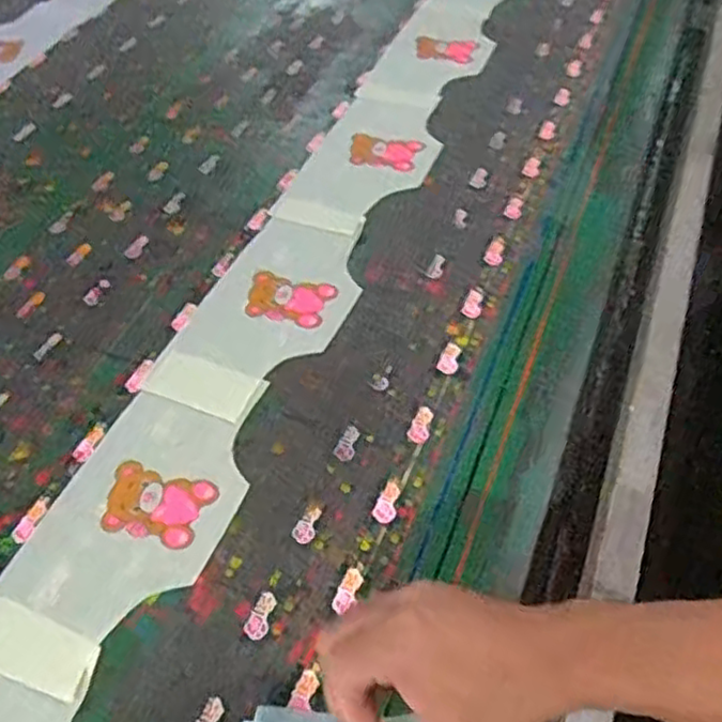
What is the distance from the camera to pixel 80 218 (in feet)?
2.65

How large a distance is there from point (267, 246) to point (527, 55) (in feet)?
1.63

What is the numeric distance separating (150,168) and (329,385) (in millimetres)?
397

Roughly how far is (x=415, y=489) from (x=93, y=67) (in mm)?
809

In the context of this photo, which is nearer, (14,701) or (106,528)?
(14,701)

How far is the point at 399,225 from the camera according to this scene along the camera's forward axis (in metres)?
0.76

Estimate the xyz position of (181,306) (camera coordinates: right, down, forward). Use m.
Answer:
(-0.175, -0.053, 0.711)

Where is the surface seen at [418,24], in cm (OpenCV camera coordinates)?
(8.5, -49.4, 106.7)

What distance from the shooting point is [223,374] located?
0.65 meters

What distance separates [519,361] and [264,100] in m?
0.53

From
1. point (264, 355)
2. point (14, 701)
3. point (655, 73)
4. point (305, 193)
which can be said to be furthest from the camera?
point (655, 73)

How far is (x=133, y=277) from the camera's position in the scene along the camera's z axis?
0.74 meters

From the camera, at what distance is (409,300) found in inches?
27.35

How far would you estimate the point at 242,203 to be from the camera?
0.81 metres

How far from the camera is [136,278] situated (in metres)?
0.74

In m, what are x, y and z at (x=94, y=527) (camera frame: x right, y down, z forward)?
(-0.205, 0.129, 0.562)

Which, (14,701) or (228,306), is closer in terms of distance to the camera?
(14,701)

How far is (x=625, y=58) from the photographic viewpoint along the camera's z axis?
2.971ft

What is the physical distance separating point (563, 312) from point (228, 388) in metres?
0.32

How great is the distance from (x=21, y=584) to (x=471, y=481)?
346 mm

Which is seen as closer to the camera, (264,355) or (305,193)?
(264,355)

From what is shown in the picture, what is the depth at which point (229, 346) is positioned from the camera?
67.5cm

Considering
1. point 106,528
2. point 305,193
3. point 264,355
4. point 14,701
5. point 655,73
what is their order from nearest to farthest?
point 14,701 < point 106,528 < point 264,355 < point 305,193 < point 655,73
